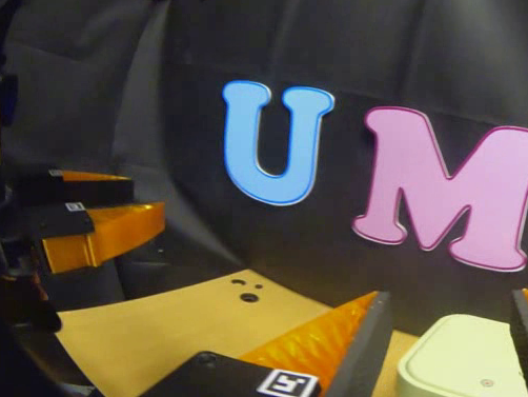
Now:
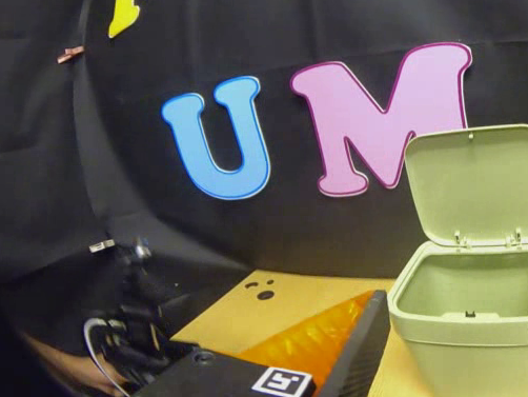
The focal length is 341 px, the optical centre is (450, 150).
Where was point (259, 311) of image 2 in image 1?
[242, 309]
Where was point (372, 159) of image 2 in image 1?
[419, 217]
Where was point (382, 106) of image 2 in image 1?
[449, 172]
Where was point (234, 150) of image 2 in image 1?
[281, 155]
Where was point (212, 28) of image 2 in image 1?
[307, 30]
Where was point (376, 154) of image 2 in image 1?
[424, 214]
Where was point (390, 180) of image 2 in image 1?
[428, 243]
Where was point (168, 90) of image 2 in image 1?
[239, 70]
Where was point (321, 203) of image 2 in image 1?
[348, 239]
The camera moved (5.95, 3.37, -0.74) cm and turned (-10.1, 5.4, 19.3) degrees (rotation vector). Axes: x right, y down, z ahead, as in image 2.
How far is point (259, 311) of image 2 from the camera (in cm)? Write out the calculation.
In image 1: (242, 309)
Lens distortion: too large to triangulate
Depth by eye ≈ 68.6 cm
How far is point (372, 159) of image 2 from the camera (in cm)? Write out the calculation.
In image 1: (419, 217)
Lens distortion: too large to triangulate
Depth by eye ≈ 65.2 cm
